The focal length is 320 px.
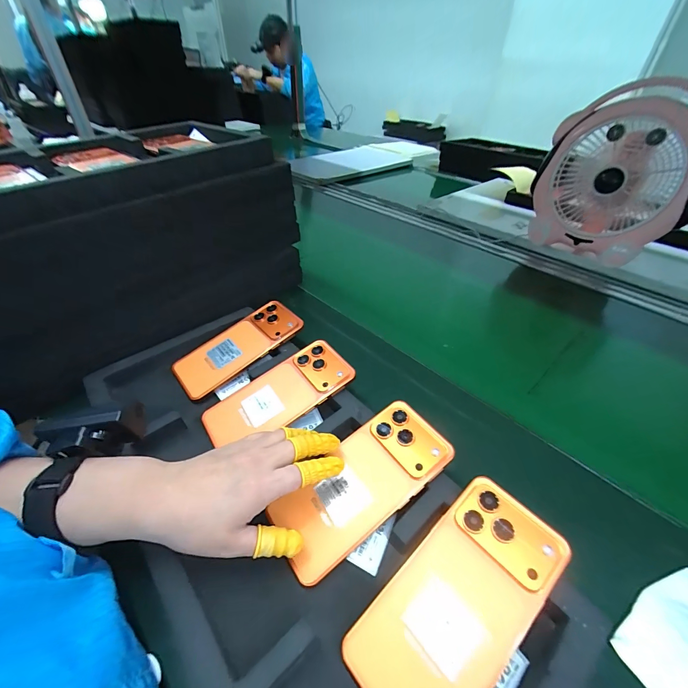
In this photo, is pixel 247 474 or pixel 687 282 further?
pixel 687 282

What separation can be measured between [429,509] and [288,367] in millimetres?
211

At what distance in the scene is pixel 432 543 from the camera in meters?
0.24

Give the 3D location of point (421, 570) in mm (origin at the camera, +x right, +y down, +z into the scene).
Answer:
(56, 164, 236)

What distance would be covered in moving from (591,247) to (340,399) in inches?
24.08

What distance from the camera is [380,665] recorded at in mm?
209

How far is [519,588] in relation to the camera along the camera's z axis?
0.726 feet

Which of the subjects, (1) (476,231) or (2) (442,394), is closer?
(2) (442,394)

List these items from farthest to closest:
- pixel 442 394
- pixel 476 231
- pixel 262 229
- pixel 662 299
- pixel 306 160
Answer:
pixel 306 160
pixel 476 231
pixel 662 299
pixel 262 229
pixel 442 394

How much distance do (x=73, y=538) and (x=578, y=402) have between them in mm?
870

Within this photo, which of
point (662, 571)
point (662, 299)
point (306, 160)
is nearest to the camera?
point (662, 571)

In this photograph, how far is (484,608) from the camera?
218 mm

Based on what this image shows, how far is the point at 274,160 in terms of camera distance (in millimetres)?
477

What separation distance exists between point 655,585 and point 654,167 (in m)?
0.64

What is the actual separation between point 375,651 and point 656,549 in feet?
0.82

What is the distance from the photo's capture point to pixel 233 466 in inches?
9.42

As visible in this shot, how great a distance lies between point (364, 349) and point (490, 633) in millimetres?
314

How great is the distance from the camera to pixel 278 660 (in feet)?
0.67

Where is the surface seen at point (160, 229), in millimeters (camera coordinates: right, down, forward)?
(-219, -137, 388)

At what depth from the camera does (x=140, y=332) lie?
1.346 ft

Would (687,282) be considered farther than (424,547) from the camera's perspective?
Yes

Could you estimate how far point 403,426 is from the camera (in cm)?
31.1

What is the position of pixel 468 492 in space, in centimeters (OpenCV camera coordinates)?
(10.2, 12.2, 26.6)
